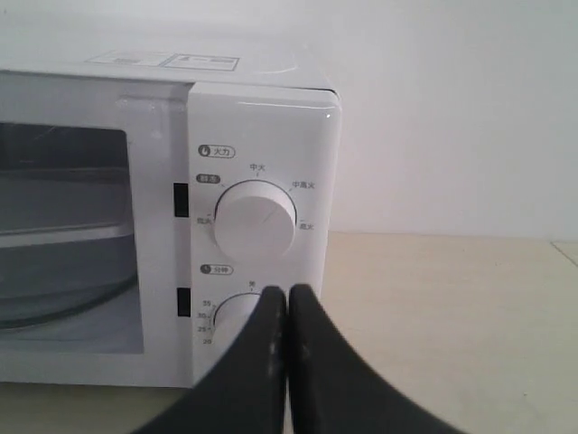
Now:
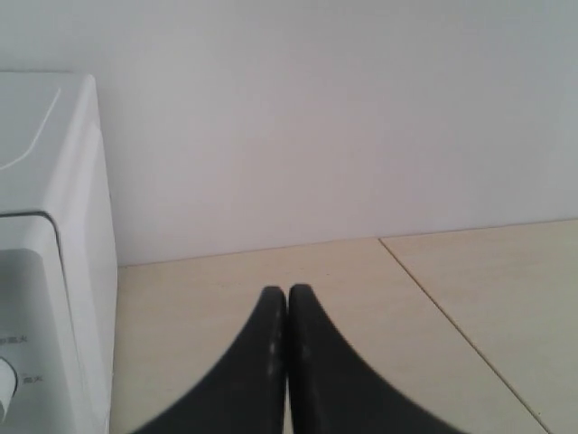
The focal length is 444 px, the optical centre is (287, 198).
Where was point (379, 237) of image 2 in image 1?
[552, 241]
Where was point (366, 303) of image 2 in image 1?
[542, 296]
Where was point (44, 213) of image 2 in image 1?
[334, 92]
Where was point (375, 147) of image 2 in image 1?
[563, 139]
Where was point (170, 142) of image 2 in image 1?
[358, 114]
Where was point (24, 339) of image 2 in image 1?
[312, 186]
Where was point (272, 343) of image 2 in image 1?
on the gripper
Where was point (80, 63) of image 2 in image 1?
[299, 36]
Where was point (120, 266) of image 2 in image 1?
hidden
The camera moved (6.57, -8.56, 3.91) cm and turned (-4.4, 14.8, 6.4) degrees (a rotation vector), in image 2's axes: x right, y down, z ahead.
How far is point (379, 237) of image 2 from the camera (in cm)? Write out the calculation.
Same point in image 1: (552, 241)
Lens distortion: small
Without the rotation = (552, 241) rotated by (4.4, -14.8, -6.4) degrees = (415, 183)
Shift in y = 183 - 237 = -54 px
Pixels from centre = 183 - 198 = -15 px
Depth = (focal length * move down - pixels from centre * move ahead) / shift = (444 * (-8.56) - (-15) * 3.91) / (-54) = (-3800.64 - (-58.65)) / (-54) = -3741.99 / (-54) = 69.3 cm
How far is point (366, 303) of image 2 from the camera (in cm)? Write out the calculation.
Same point in image 1: (542, 296)
Lens distortion: small
Without the rotation = (542, 296) rotated by (4.4, -14.8, -6.4) degrees = (411, 233)
Shift in y = 233 - 303 = -70 px
Pixels from centre = 233 - 198 = 35 px
Depth = (focal length * move down - pixels from centre * move ahead) / shift = (444 * (-8.56) - 35 * 3.91) / (-70) = (-3800.64 - 136.85) / (-70) = -3937.49 / (-70) = 56.2 cm
